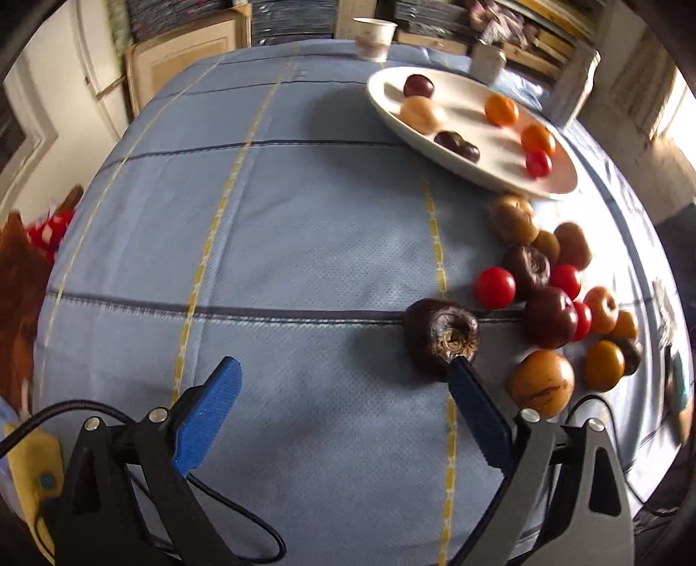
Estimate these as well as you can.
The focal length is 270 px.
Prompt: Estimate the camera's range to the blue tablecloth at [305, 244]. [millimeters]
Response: The blue tablecloth at [305, 244] sits about 170 millimeters away.

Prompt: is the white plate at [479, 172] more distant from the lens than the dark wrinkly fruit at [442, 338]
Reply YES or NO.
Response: YES

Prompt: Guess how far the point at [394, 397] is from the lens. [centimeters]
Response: Approximately 13.3 centimeters.

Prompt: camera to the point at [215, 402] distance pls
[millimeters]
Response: About 85 millimeters.

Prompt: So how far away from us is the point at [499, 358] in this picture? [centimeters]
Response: Close to 14.3 centimeters.

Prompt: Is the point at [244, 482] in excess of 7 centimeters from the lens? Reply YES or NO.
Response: YES

